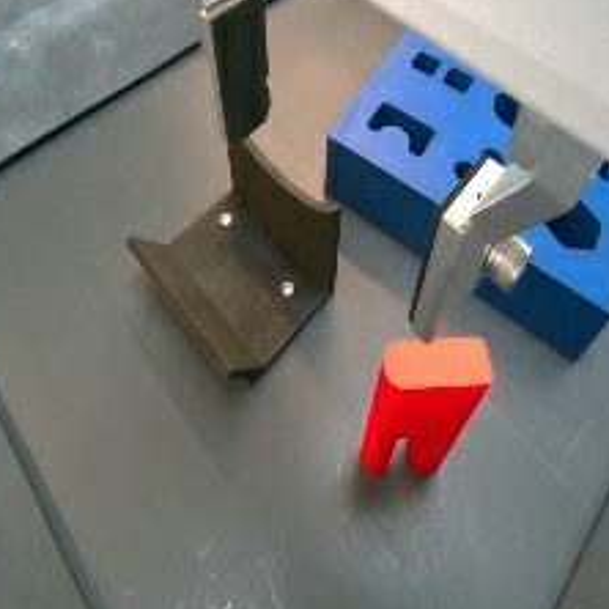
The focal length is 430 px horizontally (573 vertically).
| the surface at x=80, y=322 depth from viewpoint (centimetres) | 33 |
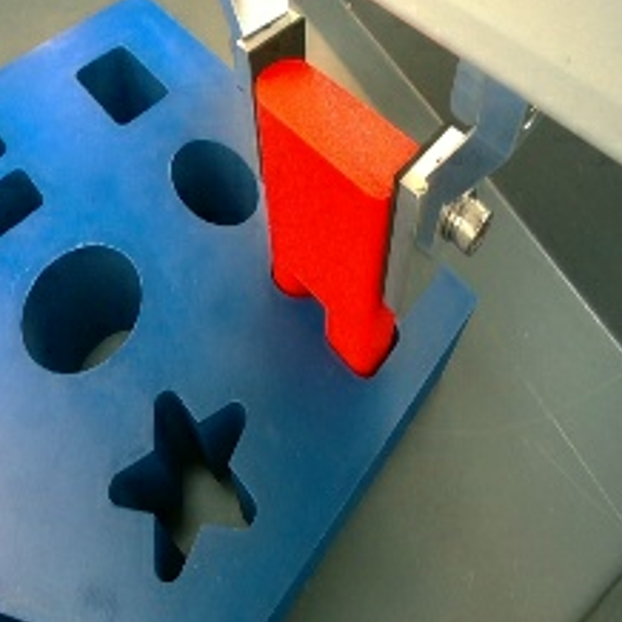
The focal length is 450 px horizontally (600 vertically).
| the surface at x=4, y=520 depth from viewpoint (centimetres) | 13 |
